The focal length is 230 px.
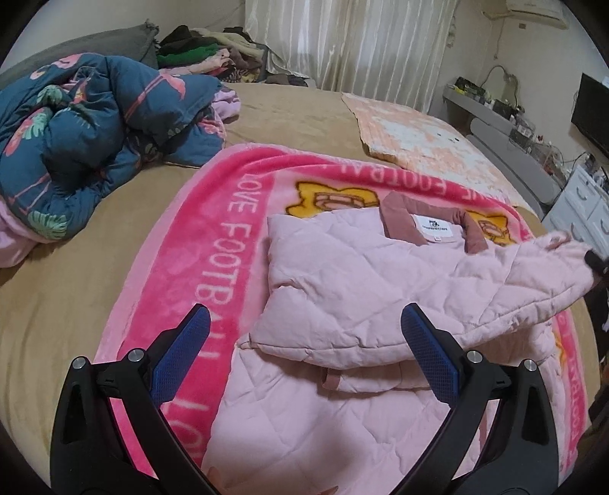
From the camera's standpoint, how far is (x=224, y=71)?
1310 millimetres

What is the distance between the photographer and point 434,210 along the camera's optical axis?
41.0 cm

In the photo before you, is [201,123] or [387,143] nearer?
[201,123]

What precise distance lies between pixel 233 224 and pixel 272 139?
0.37m

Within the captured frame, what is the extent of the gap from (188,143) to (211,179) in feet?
0.58

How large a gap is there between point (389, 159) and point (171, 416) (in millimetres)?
703

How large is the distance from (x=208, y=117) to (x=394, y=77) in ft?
7.41

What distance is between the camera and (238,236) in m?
0.35

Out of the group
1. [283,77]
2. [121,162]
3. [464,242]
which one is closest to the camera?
[464,242]

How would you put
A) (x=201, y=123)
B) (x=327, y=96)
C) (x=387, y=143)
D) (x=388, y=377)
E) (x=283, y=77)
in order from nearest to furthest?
(x=388, y=377), (x=201, y=123), (x=387, y=143), (x=327, y=96), (x=283, y=77)

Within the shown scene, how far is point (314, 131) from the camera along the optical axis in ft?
2.27

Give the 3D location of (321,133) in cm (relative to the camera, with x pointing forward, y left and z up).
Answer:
(68.0, -5.6, 34.1)

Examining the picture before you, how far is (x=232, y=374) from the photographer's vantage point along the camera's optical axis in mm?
197

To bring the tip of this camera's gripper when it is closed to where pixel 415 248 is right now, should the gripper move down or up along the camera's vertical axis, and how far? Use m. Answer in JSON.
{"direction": "up", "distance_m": 0.028}

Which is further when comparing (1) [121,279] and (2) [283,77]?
(2) [283,77]

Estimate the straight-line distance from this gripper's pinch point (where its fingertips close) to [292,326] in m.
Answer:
0.08

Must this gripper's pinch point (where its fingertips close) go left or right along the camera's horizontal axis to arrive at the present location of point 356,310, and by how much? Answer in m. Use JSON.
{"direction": "right", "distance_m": 0.049}

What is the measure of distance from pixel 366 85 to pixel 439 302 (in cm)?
249.2

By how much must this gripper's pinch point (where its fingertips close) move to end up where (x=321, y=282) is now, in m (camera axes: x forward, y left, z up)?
(0.097, -0.017, -0.004)

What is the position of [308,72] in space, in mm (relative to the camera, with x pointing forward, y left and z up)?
(1932, -42, 1724)

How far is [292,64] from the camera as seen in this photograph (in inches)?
73.74

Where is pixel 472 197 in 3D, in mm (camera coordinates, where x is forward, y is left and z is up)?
(466, -418, 112)

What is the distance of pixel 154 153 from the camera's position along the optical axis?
0.48 meters

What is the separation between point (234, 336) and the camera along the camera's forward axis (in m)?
0.25

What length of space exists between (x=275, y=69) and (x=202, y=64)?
0.91 metres

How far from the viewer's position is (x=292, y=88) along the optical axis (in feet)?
3.79

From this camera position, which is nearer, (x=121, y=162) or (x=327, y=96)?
(x=121, y=162)
